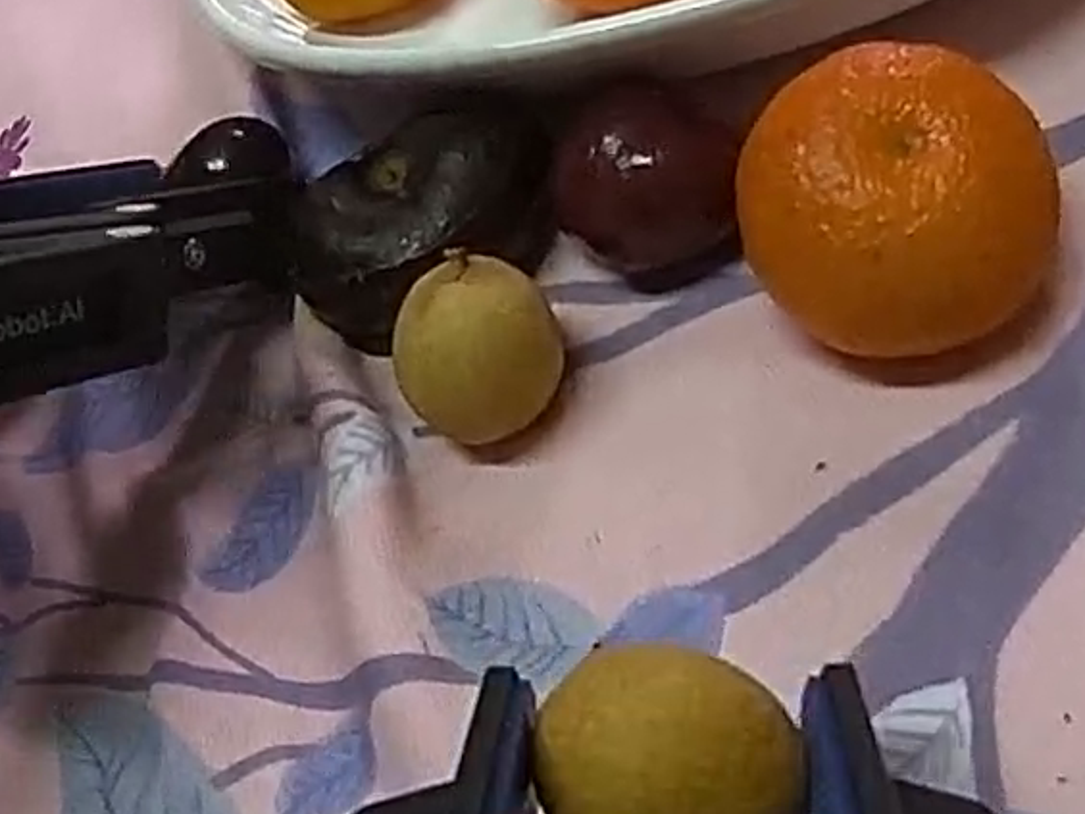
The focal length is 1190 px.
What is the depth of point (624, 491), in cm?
17.0
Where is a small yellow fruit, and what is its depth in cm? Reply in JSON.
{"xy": [666, 766], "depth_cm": 10.9}
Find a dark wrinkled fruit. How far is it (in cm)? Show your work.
Position in the image: (462, 176)
Edges: (298, 292), (550, 151)
Size in the image = √((550 - 298)² + (292 - 151)²) = 289 px
Real size ≈ 4.9 cm
Depth = focal length × real size / size in the image = 1190 × 4.9 / 289 = 20.2 cm
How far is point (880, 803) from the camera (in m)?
0.093
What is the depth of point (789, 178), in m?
0.155
